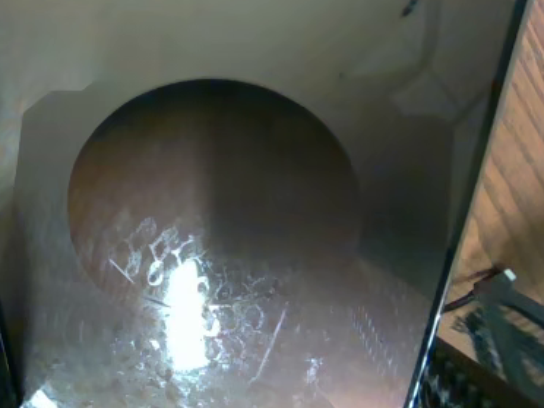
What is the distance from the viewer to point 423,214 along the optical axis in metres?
0.08

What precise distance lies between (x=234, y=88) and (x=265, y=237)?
25 millimetres

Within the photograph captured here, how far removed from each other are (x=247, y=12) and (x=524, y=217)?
0.970 feet

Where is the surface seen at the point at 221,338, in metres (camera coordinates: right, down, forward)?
(-0.009, 0.024, 0.085)

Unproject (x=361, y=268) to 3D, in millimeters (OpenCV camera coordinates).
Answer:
(15, 11, 82)

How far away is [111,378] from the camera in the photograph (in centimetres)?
8.8

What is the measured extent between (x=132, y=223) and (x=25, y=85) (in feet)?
0.09

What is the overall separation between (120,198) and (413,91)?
45mm

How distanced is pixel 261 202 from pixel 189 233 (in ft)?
0.04

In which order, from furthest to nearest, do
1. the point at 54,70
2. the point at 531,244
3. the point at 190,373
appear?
the point at 531,244
the point at 190,373
the point at 54,70

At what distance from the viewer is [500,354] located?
269 millimetres

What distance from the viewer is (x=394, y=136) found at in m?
0.07

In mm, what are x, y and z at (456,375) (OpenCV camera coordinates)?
(31, 29, 86)

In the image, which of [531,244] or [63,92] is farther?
[531,244]

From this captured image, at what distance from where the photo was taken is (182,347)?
8.5cm

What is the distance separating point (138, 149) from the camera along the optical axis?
0.07 m

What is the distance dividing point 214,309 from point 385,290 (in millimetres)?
29

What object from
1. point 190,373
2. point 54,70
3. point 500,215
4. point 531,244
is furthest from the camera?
point 531,244

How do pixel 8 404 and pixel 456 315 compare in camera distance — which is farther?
pixel 456 315

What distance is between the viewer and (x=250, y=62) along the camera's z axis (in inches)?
2.53

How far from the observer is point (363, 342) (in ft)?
0.29

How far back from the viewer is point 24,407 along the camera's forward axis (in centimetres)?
9.0

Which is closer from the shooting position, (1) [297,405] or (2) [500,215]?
(1) [297,405]
